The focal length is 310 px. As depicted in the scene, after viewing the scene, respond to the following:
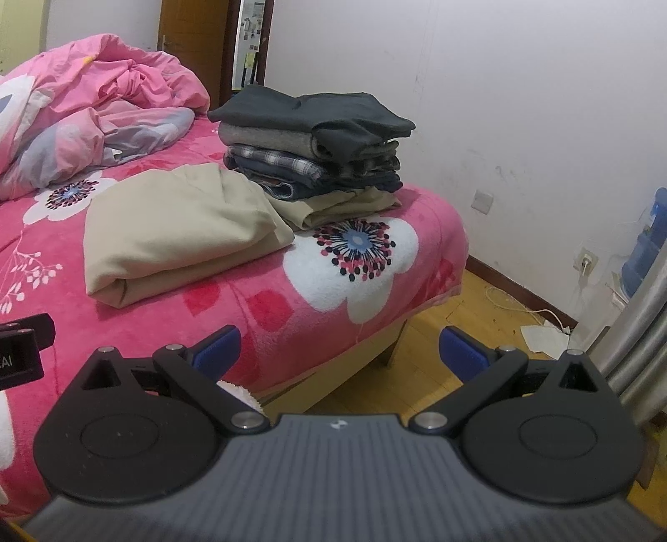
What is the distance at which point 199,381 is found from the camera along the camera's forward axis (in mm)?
69

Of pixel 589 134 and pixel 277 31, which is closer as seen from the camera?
pixel 589 134

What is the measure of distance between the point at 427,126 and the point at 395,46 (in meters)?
0.42

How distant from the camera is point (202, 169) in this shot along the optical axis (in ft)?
1.46

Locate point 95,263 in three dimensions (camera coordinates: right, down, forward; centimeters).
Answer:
(-24.6, 0.5, 24.4)

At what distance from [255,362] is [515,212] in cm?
117.8

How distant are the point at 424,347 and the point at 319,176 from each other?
0.73 meters

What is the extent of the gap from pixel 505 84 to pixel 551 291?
865mm

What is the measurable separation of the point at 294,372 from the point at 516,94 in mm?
1201

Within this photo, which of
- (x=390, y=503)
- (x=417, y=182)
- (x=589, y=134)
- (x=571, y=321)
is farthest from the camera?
(x=417, y=182)

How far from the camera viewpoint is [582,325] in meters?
0.95

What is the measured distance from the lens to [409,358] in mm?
885

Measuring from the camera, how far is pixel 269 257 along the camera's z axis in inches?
14.72

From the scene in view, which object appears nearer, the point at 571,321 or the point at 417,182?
the point at 571,321

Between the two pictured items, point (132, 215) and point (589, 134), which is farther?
point (589, 134)

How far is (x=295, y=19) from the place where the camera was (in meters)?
1.51

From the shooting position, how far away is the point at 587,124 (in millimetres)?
787

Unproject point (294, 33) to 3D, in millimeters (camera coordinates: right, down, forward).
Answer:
(-277, -1392, 1553)

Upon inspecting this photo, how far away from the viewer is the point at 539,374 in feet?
0.24

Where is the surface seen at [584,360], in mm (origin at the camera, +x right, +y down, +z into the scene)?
(76, 32, 71)

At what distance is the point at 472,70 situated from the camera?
100.5 centimetres

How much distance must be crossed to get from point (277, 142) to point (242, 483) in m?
0.42

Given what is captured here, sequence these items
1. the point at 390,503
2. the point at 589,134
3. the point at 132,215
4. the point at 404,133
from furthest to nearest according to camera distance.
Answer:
the point at 589,134
the point at 404,133
the point at 132,215
the point at 390,503
